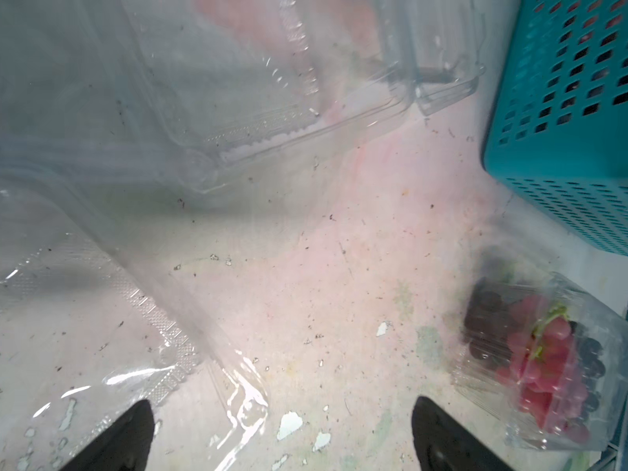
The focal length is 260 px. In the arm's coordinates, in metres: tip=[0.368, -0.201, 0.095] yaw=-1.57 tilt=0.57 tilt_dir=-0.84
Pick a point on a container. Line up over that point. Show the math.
Container: pixel (548, 357)
Spot straight below the gripper: (229, 324)
Error right in the picture ≈ 0.256 m
Error up in the picture ≈ -0.046 m
Picture right, in the arm's axes = (cos(yaw), sin(yaw)) = (cos(-1.57), sin(-1.57)) = (0.001, -1.000)
Picture up, in the arm's axes = (-sin(yaw), cos(yaw)) = (1.000, 0.001)
Move = error right · picture right + error up · picture up = 0.256 · (0.001, -1.000) + (-0.046) · (1.000, 0.001) = (-0.046, -0.256) m
New position = tip + move = (0.368, -0.201) + (-0.046, -0.256) = (0.322, -0.457) m
Distance to move = √((-0.046)² + (-0.256)²) = 0.260 m
Lined up to begin with (within 0.02 m)? 0.260 ≥ 0.02, so no
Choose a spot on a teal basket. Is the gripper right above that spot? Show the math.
Teal basket: pixel (577, 143)
Spot straight below the gripper: (229, 324)
Error right in the picture ≈ 0.219 m
Error up in the picture ≈ 0.110 m
Picture right, in the arm's axes = (cos(yaw), sin(yaw)) = (cos(-1.57), sin(-1.57)) = (0.001, -1.000)
Picture up, in the arm's axes = (-sin(yaw), cos(yaw)) = (1.000, 0.001)
Move = error right · picture right + error up · picture up = 0.219 · (0.001, -1.000) + 0.110 · (1.000, 0.001) = (0.110, -0.219) m
New position = tip + move = (0.368, -0.201) + (0.110, -0.219) = (0.478, -0.420) m
Distance to move = √(0.110² + (-0.219)²) = 0.245 m
Lined up (within 0.02 m)? 0.245 ≥ 0.02, so no
